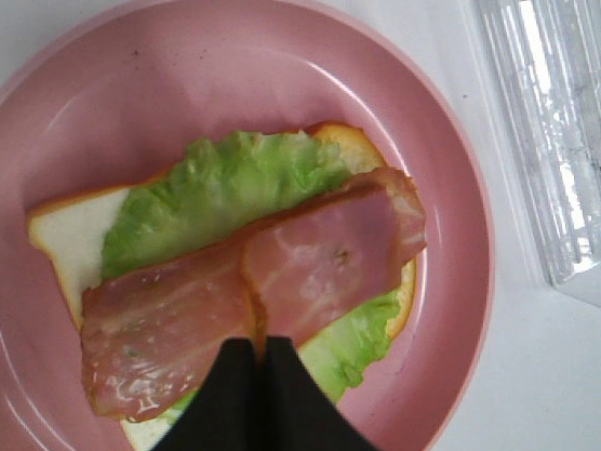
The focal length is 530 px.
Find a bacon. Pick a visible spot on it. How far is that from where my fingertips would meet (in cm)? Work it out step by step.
Where the fingertips would meet: at (252, 376), depth ≈ 12.1 cm
Bacon: at (302, 265), depth ≈ 18.4 cm
Ahead = object depth - fingertip depth = 18.4 - 12.1 = 6.3 cm
Right of the fingertips ≈ 1.7 cm
Down from the fingertips ≈ -2.1 cm
Distance = √(ahead² + right² + down²) = √(6.3² + 1.7² + (-2.1)²) = 6.9 cm
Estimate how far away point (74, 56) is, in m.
0.168
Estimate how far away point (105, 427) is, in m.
0.198
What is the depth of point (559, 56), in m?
0.267
